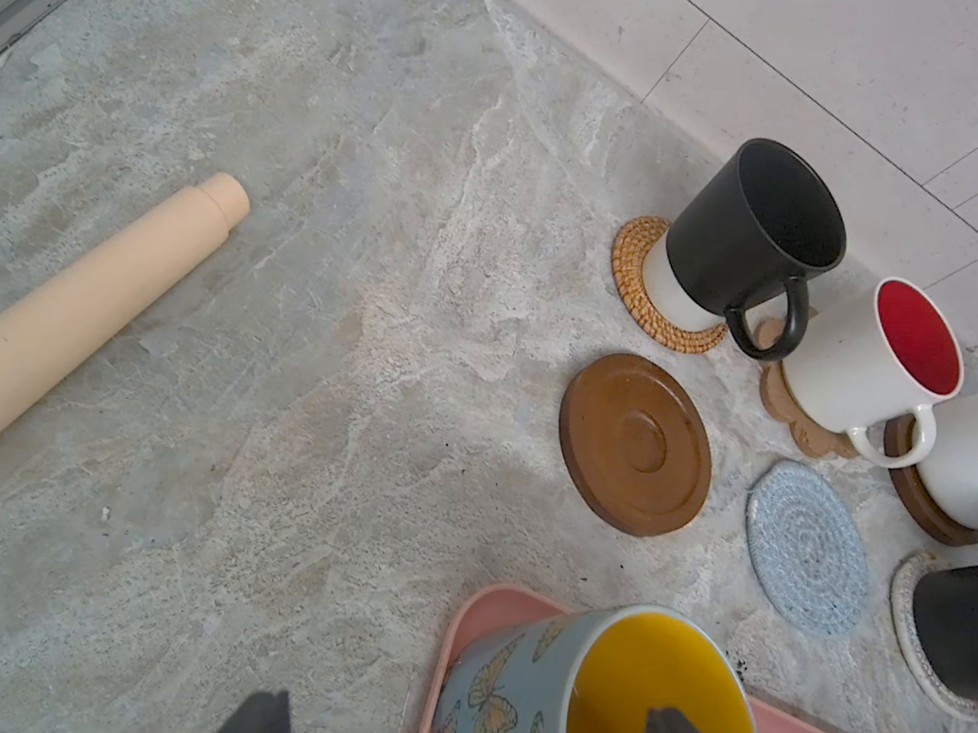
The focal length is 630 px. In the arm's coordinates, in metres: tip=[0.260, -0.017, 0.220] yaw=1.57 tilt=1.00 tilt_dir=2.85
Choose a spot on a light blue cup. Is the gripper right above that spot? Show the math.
Light blue cup: pixel (599, 700)
Where the gripper would land: (248, 715)
Gap right in the image ≈ 0.150 m
Gap up in the image ≈ 0.004 m
Image right, in the arm's axes = (cos(yaw), sin(yaw)) = (cos(1.57), sin(1.57)) = (0.001, 1.000)
Image up, in the arm's axes = (-sin(yaw), cos(yaw)) = (-1.000, 0.001)
Move = gap right * image right + gap up * image up = 0.150 * (0.001, 1.000) + 0.004 * (-1.000, 0.001) = (-0.004, 0.150) m
New position = tip + move = (0.260, -0.017) + (-0.004, 0.150) = (0.256, 0.133) m
Distance to move = sqrt((-0.004)^2 + 0.150^2) = 0.150 m
Lined up (within 0.02 m)? 0.150 >= 0.02, so no
